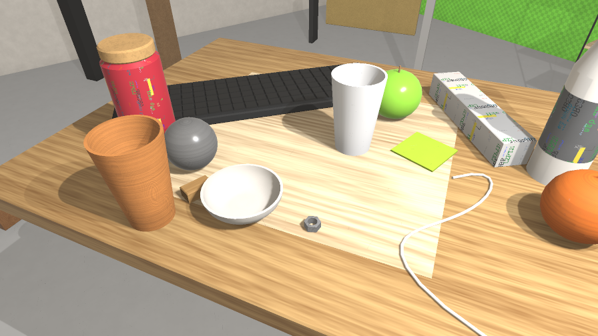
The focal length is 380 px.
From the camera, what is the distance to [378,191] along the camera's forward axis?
45.6cm

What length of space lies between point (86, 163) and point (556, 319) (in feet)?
1.81

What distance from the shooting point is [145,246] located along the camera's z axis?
0.39 m

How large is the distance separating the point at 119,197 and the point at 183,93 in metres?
0.29

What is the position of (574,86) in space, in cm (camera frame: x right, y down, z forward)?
(29.1, -8.6, 39.9)

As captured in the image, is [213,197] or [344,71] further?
[344,71]

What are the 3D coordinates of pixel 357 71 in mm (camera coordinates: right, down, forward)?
(76, -126, 493)

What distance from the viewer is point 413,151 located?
0.52m

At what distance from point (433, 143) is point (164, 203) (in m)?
0.36

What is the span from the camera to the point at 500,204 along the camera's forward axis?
1.434 feet

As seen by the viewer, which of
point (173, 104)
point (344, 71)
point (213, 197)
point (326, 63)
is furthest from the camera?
point (326, 63)

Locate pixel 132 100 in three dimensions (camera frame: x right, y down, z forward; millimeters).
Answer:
(-195, -80, 444)

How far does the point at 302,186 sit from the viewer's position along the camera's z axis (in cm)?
46.3

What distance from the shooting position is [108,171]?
1.134ft

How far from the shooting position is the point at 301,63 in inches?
29.75

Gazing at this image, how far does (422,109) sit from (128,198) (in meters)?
0.45

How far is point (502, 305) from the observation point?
337 millimetres

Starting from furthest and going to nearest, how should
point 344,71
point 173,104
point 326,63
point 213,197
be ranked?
point 326,63 > point 173,104 > point 344,71 > point 213,197

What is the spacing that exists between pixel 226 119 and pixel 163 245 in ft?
0.79

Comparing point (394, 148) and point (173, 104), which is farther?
point (173, 104)

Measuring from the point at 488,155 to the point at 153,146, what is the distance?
1.351 feet

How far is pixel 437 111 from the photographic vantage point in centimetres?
60.2

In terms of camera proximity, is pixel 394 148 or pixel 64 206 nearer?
pixel 64 206
